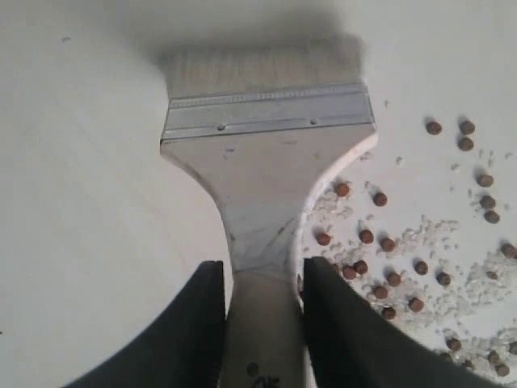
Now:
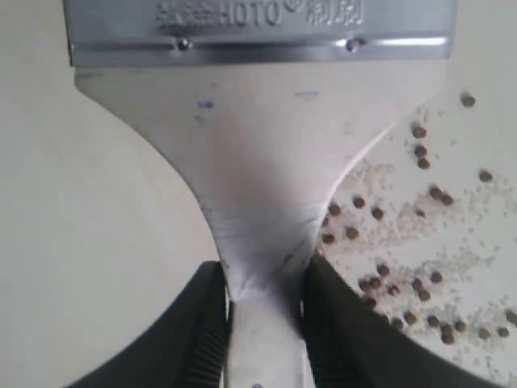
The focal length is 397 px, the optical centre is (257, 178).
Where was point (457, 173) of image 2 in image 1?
out of view
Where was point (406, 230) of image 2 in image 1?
[477, 294]
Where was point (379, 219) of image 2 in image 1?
[444, 284]
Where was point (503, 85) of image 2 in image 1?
out of view
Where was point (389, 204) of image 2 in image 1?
[456, 266]
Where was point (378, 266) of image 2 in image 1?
[446, 337]
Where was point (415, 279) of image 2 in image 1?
[489, 348]
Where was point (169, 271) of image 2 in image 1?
hidden
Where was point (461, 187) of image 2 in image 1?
out of view
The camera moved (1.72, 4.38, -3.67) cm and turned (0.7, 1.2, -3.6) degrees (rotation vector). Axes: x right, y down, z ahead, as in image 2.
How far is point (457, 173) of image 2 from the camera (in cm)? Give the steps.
Same point in image 1: out of view, so can't triangulate
Depth by eye: about 27.7 cm
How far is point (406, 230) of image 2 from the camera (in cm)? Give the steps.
Same point in image 1: (477, 294)
Lens distortion: small
Without the rotation = (477, 294) rotated by (-0.7, -1.2, 3.6) degrees = (459, 311)
Parallax in y = 311 - 230 = 81 px
Pixels from centre = 311 - 178 = 133 px
Depth = (focal length * move down - pixels from centre * move ahead) / parallax = (397 * 4.38 - 133 * (-3.67)) / 81 = (1738.86 - (-488.11)) / 81 = 2226.97 / 81 = 27.5 cm
